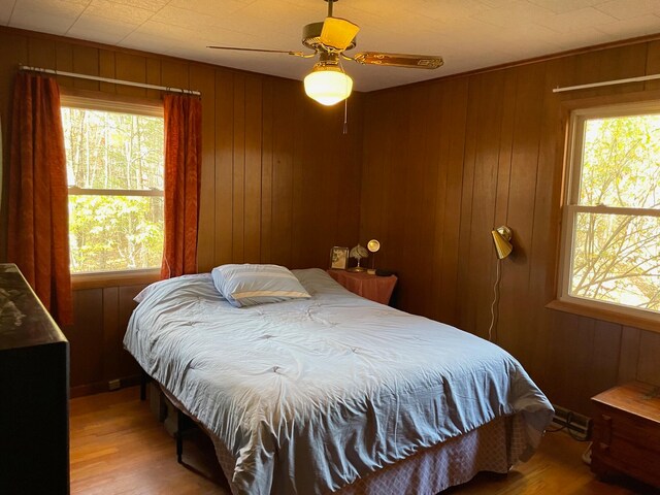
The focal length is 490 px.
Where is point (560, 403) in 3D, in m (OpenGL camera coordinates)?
(1.53, -1.04, -3.26)

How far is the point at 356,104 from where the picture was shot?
4.54 metres

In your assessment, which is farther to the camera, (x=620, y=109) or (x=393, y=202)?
(x=393, y=202)

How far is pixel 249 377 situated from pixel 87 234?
6.34 feet

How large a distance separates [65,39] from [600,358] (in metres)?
3.89

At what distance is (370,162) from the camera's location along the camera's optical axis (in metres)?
4.56

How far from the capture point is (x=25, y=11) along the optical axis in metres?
2.64

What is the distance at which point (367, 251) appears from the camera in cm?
454

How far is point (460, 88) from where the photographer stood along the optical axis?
3775 millimetres

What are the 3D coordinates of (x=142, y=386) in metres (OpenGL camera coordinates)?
(-1.29, -0.95, -3.39)

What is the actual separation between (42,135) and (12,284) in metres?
2.71

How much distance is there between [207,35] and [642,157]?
2688 mm

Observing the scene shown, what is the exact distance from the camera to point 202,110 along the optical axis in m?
3.67

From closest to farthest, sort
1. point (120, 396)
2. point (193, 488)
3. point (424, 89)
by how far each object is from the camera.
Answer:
point (193, 488) → point (120, 396) → point (424, 89)

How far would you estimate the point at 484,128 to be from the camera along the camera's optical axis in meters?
3.63

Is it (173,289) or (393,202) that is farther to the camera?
(393,202)

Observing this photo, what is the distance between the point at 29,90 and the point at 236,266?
1.68 metres

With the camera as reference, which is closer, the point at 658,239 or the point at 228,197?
the point at 658,239

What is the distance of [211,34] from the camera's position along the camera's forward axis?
9.59 feet

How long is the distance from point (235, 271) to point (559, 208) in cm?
222

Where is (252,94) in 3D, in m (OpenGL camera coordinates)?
(-0.62, 1.22, -3.92)

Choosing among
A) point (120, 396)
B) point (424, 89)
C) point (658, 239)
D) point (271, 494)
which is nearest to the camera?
point (271, 494)

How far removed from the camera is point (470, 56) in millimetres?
3262
